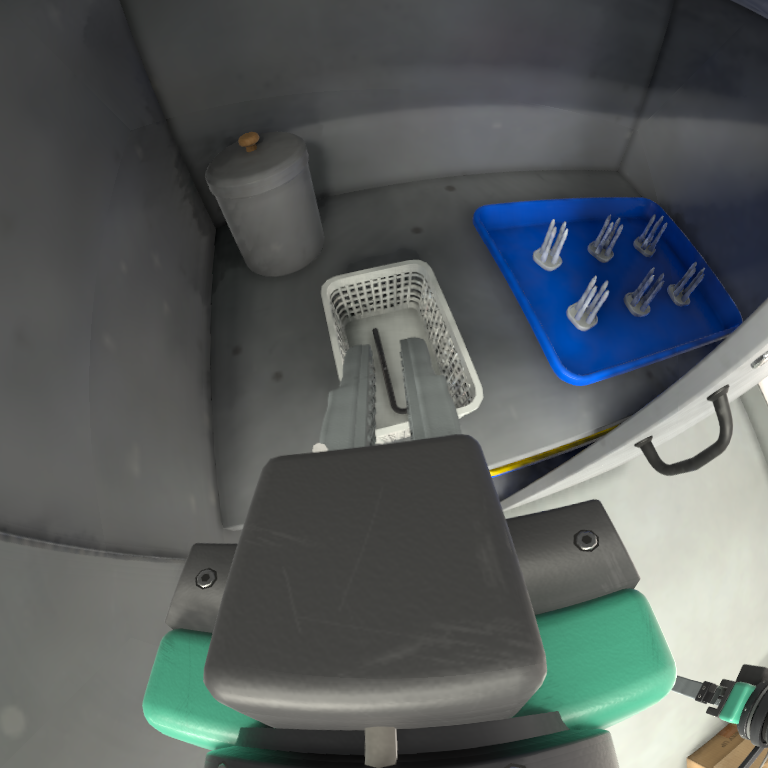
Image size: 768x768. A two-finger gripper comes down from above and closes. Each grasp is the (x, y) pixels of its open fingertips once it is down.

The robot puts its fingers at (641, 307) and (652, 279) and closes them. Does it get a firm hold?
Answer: Yes

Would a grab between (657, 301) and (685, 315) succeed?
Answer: No

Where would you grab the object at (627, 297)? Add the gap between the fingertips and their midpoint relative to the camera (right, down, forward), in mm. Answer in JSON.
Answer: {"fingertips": [[630, 287], [660, 300]], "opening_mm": 44, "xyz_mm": [307, -106, 357]}

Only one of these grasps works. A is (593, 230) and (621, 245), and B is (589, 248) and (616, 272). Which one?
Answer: A

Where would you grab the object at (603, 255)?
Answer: [[592, 230], [621, 248]]

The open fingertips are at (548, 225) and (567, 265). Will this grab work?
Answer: Yes

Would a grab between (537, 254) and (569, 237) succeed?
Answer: Yes

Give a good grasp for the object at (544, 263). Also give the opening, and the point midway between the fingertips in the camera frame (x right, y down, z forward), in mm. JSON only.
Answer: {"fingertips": [[531, 228], [572, 261]], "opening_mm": 66, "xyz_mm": [197, -164, 389]}

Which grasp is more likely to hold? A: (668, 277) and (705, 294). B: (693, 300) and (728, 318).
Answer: A

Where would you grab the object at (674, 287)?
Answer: [[675, 273], [699, 296]]

